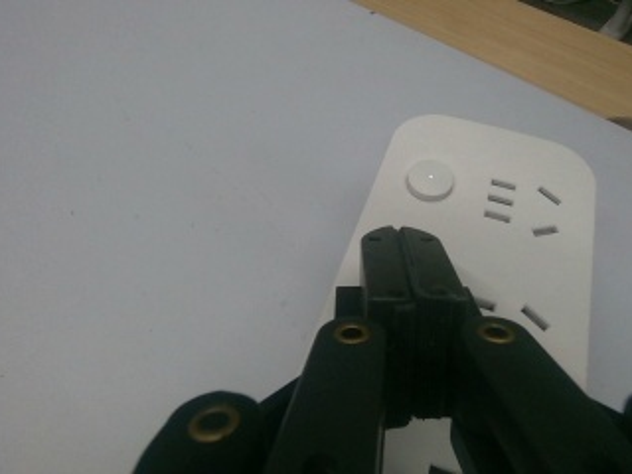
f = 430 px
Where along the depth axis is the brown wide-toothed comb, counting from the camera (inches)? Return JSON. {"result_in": null}
